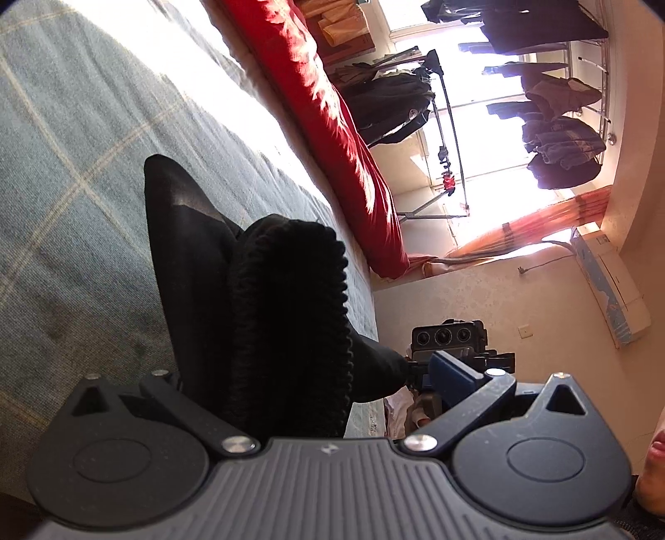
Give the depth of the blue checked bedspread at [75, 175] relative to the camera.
14 centimeters
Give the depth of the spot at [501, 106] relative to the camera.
187 centimeters
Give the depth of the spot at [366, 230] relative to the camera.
101 centimeters
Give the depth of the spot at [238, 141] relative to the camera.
40 centimeters
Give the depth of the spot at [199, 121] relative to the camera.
31 centimeters
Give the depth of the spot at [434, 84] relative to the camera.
180 centimeters
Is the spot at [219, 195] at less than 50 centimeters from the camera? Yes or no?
Yes
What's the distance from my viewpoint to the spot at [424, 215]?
262 centimeters
